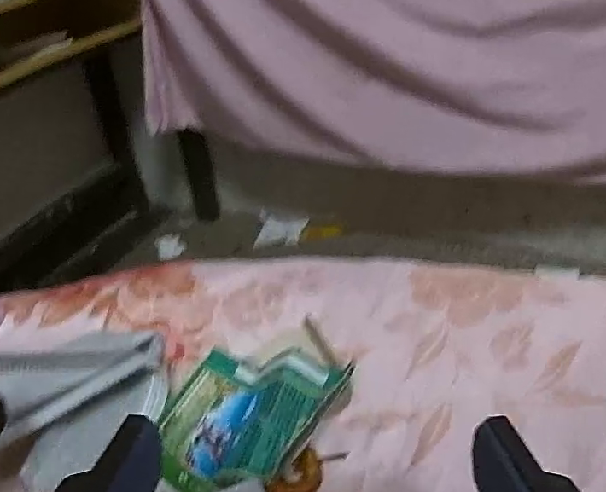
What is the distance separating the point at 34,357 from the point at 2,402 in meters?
0.02

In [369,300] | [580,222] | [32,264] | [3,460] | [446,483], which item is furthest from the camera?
[32,264]

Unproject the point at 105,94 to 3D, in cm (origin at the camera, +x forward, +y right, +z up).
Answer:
(136.0, -55.2, 43.2)

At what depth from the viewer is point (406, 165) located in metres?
0.96

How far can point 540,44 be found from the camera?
0.77m

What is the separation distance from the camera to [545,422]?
17.1 centimetres

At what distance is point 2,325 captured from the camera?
0.30 m

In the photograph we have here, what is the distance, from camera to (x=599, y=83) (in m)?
0.74

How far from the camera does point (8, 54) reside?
0.86 m

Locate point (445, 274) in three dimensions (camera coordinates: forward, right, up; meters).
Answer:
(0.248, 0.069, -0.013)

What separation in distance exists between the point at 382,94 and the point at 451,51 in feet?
0.49

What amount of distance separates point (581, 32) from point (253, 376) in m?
0.81

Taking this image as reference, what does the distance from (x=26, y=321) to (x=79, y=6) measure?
99.3cm

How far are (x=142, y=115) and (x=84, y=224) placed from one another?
0.34m

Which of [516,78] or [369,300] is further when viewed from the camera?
[516,78]

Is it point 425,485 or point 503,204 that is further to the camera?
point 503,204

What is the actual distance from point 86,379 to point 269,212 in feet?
3.83

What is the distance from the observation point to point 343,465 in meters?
0.18

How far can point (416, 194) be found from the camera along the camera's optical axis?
111.9 centimetres

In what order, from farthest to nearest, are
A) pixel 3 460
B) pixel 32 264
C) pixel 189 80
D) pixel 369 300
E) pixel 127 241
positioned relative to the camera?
pixel 127 241, pixel 32 264, pixel 189 80, pixel 369 300, pixel 3 460

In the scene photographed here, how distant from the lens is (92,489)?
0.08m

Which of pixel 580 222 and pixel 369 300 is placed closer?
pixel 369 300

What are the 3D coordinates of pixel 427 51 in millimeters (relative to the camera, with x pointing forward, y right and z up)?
(851, 213, 340)
